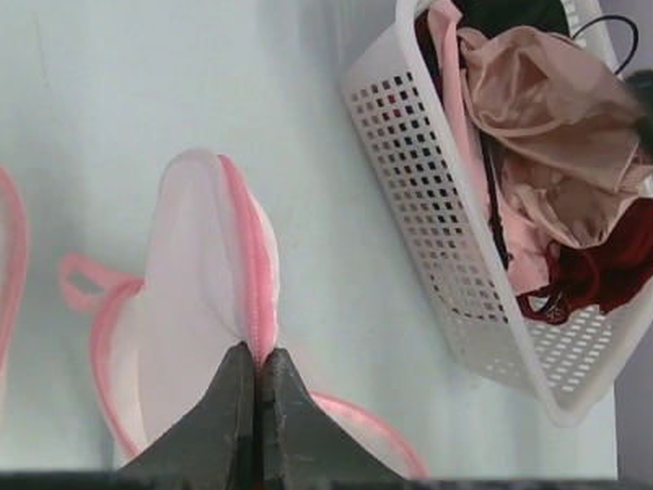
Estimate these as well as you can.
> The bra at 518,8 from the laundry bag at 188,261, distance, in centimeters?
~44.2 centimeters
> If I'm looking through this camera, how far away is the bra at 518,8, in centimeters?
Somewhere near 53.5 centimeters.
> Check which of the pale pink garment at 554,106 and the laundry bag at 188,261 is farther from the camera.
the pale pink garment
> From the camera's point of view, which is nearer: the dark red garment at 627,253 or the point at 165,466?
The point at 165,466 is nearer.
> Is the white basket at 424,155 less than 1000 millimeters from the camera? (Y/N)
Y
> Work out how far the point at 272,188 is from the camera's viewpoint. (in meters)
The camera is 0.455 meters from the point at 272,188.
